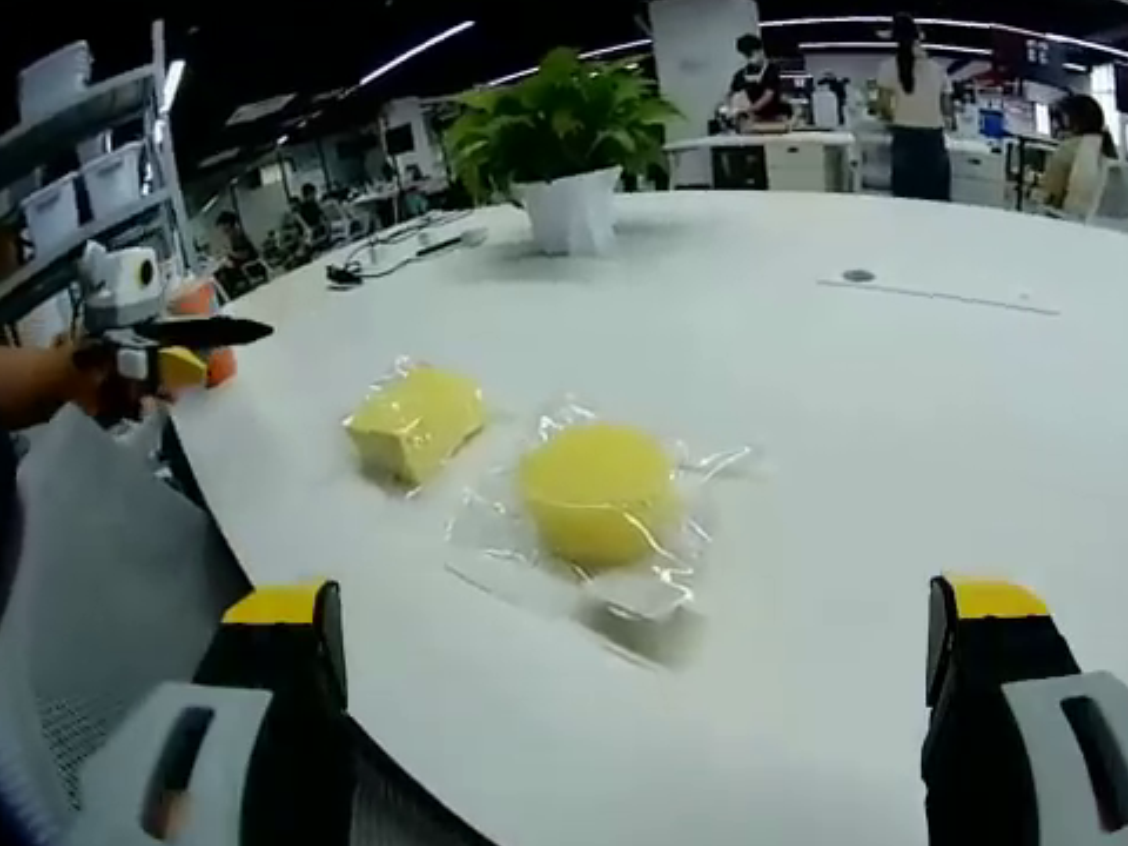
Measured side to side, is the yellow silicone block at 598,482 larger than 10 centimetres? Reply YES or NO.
NO
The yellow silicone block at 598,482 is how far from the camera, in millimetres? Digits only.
235
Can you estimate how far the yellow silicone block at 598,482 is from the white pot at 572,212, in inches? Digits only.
23.0
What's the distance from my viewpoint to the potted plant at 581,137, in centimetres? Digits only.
67.2
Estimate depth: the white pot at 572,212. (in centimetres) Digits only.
73.3
